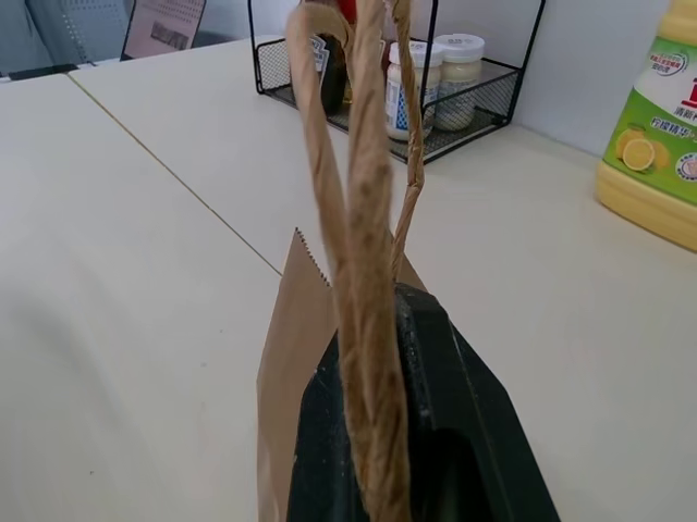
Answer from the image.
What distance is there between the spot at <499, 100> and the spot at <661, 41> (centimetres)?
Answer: The 3D distance between the spot at <499, 100> and the spot at <661, 41> comes to 20.6 cm.
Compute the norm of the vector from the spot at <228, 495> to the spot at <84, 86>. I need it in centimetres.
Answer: The direct distance between the spot at <228, 495> and the spot at <84, 86> works out to 62.4 cm.
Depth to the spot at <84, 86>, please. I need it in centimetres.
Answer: The distance from the camera to the spot at <84, 86> comes out to 60.4 cm.
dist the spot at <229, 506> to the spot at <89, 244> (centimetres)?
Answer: The estimated distance from the spot at <89, 244> to the spot at <229, 506> is 24.6 cm.
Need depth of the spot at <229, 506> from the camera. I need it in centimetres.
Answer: The z-distance from the camera to the spot at <229, 506> is 19.4 cm.
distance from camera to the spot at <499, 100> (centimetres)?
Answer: The spot at <499, 100> sits 52.1 cm from the camera.
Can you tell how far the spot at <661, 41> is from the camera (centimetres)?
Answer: Measured from the camera, the spot at <661, 41> is 32.3 cm away.
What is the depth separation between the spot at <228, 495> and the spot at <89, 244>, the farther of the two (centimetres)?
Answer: With the spot at <228, 495> set to zero depth, the spot at <89, 244> sits at 14.5 cm.
